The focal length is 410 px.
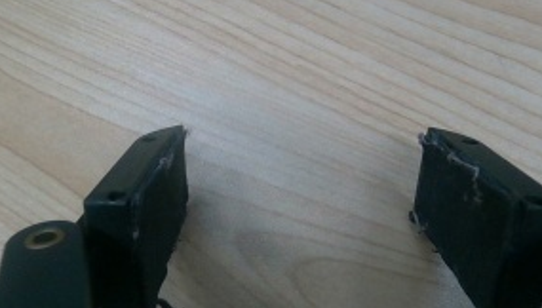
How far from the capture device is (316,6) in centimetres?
14.4

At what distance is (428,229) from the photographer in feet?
0.32

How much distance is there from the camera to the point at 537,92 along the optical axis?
0.13 metres

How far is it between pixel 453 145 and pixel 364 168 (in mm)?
35

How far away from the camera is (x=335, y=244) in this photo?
0.10 meters

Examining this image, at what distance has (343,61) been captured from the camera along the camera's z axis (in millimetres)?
133

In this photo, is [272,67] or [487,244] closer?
[487,244]

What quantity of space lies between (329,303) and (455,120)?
6.6 centimetres

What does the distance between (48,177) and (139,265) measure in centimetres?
6.1

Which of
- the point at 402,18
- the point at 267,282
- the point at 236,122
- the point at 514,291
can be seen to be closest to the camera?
the point at 514,291

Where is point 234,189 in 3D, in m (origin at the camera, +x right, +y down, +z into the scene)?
(-0.010, 0.009, 0.112)

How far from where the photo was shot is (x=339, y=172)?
0.12 metres

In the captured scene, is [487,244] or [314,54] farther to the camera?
[314,54]

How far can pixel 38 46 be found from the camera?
13.3 cm

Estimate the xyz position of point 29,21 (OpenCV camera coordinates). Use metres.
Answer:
(-0.083, -0.045, 0.138)

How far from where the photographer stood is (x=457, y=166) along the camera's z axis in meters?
0.08

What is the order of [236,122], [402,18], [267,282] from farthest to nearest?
1. [402,18]
2. [236,122]
3. [267,282]

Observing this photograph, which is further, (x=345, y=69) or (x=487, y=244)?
(x=345, y=69)

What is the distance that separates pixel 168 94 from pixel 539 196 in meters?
0.10

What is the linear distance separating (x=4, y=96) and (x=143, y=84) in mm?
42

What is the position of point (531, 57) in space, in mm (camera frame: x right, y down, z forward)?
(85, -32, 136)

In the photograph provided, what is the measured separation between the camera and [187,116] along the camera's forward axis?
0.12 metres

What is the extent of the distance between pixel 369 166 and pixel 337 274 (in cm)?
3.1
